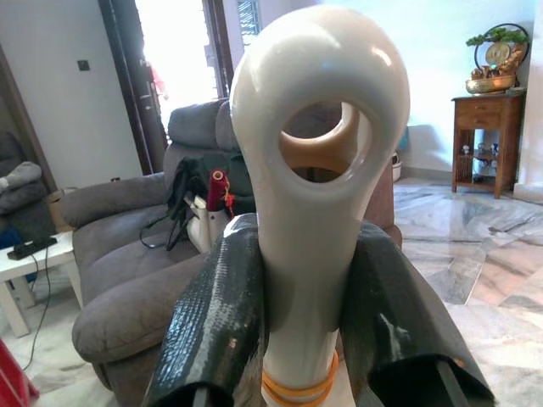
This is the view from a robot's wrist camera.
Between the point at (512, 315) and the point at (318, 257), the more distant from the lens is the point at (512, 315).
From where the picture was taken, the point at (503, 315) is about forty-seven inches away.
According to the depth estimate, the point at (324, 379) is four inches from the camera.
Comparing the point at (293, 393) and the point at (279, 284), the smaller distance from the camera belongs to the point at (279, 284).
